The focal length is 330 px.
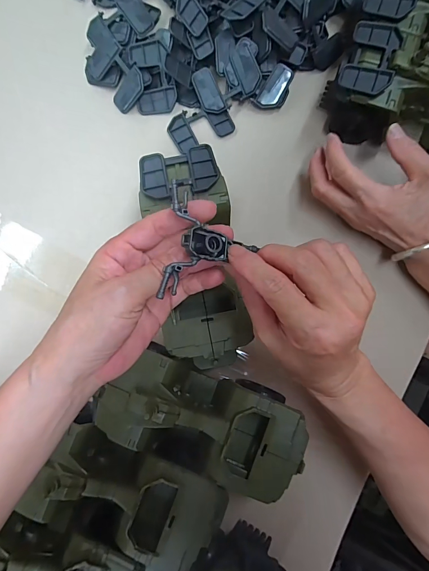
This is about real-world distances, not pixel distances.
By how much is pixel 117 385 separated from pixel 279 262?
0.568ft

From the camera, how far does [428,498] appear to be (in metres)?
0.237

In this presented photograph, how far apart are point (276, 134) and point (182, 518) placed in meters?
0.385

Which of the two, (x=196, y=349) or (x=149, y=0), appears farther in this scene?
(x=149, y=0)

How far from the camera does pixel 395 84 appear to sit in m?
0.295

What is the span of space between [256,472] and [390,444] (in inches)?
4.13

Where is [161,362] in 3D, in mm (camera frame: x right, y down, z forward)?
(-44, 65, 274)

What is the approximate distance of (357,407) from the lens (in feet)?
0.771

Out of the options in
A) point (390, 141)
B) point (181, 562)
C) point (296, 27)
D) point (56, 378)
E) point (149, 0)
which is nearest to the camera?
point (56, 378)

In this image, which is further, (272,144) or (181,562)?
(272,144)

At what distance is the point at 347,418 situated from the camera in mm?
239

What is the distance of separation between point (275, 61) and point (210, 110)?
0.085 meters

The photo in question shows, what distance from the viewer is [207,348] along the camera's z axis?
275 mm

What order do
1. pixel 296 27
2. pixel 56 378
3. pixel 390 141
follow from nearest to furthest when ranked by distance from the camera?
pixel 56 378
pixel 390 141
pixel 296 27

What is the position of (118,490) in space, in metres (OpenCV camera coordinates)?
(-0.079, 0.169, 0.267)

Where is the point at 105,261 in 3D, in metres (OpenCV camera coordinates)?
(-0.070, -0.015, 0.209)

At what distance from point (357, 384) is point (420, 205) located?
0.167 metres

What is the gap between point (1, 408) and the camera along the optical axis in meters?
0.187

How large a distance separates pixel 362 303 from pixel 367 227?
0.475 feet

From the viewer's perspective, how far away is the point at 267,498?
263 millimetres

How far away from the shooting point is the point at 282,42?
1.086ft

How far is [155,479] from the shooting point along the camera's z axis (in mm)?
265

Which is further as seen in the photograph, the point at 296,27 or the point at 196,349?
the point at 296,27
